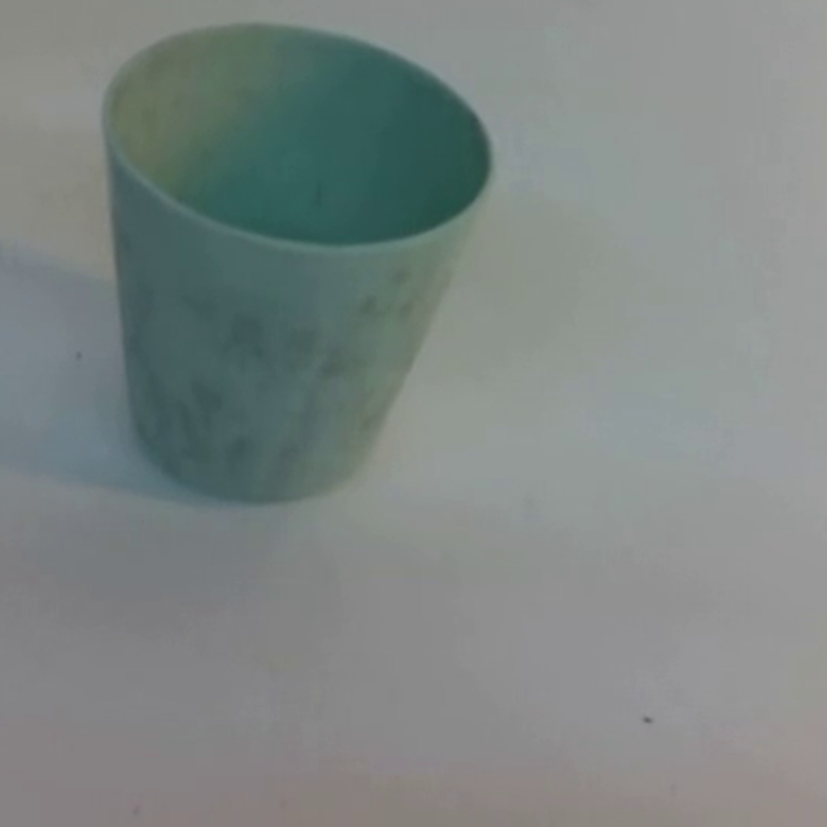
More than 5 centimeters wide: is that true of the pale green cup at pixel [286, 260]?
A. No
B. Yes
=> B.
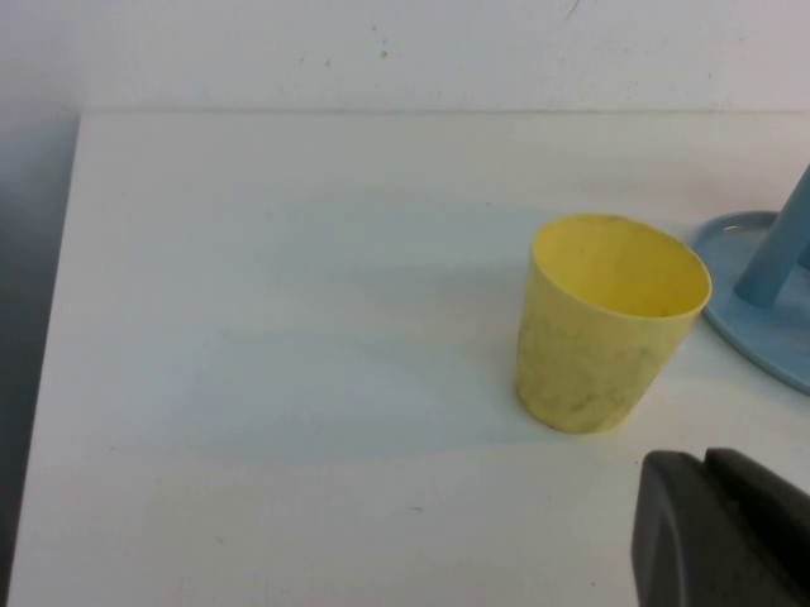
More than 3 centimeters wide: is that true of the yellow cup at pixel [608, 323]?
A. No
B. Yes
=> B.
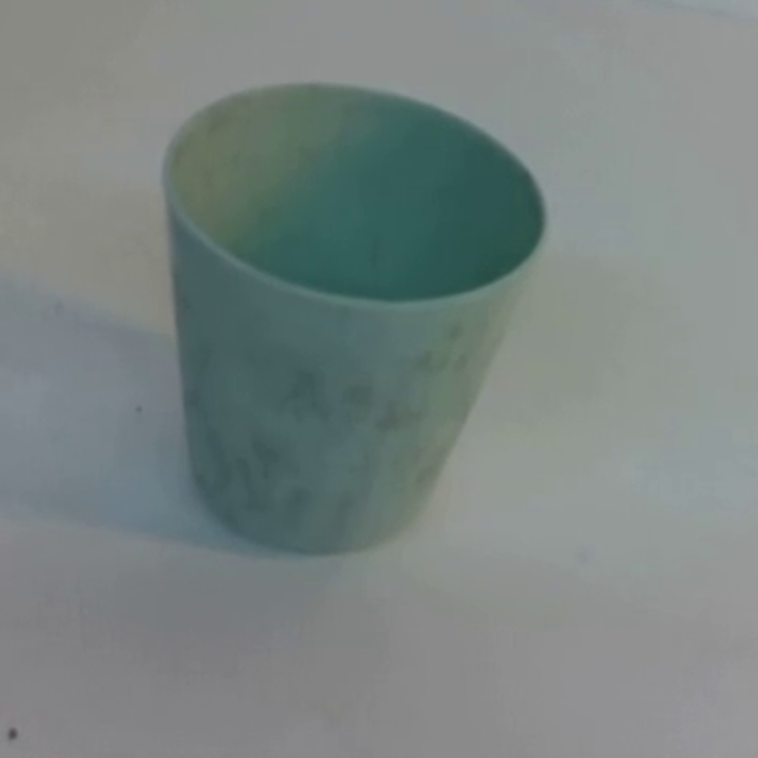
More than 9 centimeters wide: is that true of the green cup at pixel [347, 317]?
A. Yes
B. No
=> B.
